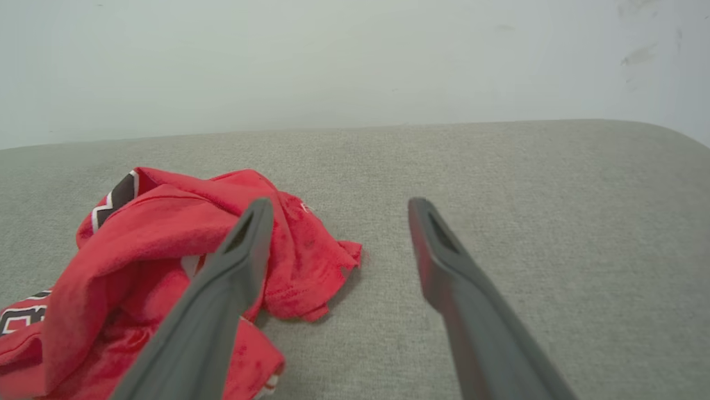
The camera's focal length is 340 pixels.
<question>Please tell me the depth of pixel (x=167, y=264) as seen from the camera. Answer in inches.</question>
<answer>6</answer>
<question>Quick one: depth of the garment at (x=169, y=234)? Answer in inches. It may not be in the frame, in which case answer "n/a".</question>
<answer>6</answer>
